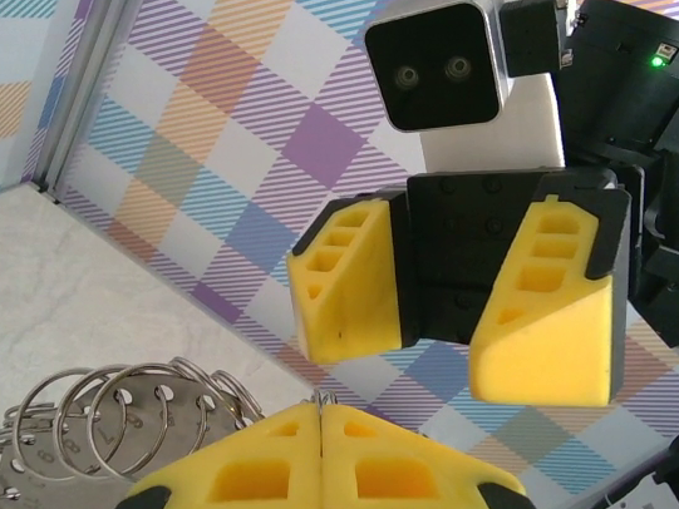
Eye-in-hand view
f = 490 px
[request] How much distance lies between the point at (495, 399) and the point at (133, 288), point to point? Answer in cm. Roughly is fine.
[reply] 66
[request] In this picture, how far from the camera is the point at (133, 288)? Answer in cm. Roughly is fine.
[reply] 69
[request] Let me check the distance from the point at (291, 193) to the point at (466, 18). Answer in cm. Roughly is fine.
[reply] 57
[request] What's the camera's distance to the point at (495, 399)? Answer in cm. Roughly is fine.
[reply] 11
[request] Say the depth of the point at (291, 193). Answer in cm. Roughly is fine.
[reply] 71
